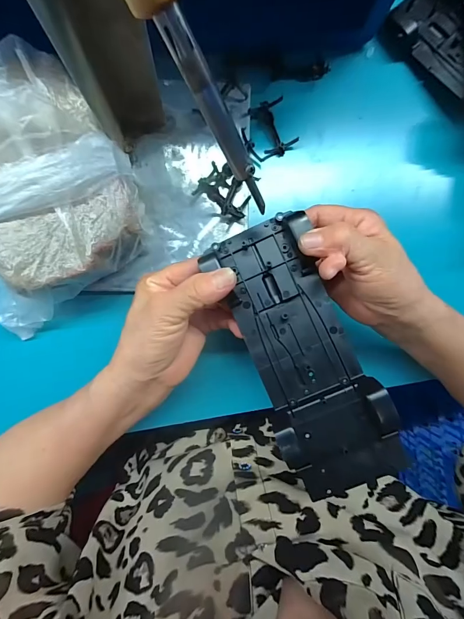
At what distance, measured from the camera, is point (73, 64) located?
0.608 ft

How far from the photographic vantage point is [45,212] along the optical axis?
0.243 m

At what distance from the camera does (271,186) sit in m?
0.324

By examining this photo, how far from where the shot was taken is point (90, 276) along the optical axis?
0.267 meters

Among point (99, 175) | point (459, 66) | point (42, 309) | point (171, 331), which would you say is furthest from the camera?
point (459, 66)

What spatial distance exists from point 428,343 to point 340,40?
0.307m

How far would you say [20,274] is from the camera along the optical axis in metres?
0.244

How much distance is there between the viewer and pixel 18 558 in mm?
231

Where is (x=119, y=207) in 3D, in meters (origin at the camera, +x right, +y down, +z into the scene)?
(-0.087, -0.079, 0.251)

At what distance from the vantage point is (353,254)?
0.209m

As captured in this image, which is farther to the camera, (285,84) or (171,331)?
(285,84)

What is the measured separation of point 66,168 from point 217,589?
11.92 inches

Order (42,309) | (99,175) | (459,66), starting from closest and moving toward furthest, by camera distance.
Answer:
(99,175) < (42,309) < (459,66)

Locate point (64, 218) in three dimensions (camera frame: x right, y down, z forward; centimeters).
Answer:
(-12.6, -6.8, 24.4)

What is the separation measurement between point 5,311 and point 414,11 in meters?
0.476

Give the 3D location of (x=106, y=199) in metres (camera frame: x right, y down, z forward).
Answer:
(-0.097, -0.085, 0.250)

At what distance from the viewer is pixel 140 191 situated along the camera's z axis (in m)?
0.304

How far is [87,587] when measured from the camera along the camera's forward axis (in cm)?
21.9

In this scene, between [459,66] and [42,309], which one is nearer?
[42,309]

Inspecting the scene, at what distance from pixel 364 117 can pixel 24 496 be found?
1.483ft

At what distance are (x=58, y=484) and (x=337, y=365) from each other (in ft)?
0.797

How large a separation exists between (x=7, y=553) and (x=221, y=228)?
0.303 meters

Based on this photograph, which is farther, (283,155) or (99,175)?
(283,155)
